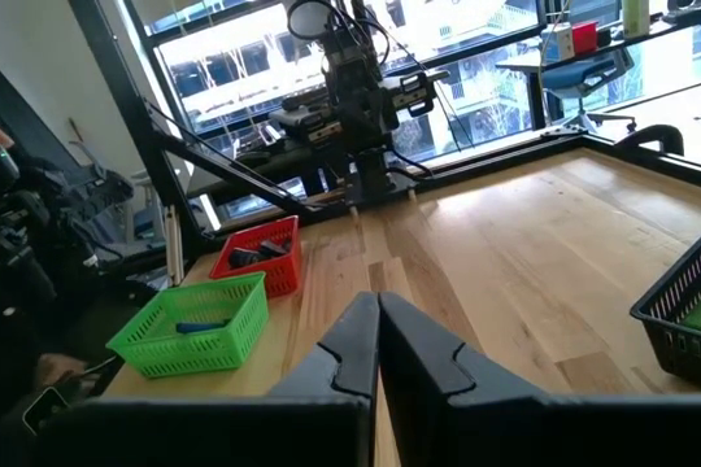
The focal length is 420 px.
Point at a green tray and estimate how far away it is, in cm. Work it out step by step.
Pixel: (165, 352)
Edge pixels: (107, 346), (267, 316)
Apparent span = √((267 − 107)² + (346 − 316)²) = 163 px
Actual span ≈ 17.1 cm
Depth = focal length × actual span / apparent span = 420 × 17.1 / 163 = 44.1 cm
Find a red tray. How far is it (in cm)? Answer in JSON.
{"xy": [279, 231], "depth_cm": 66.3}
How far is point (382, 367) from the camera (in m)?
0.090
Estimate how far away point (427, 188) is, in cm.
75.7
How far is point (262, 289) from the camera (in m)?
0.484
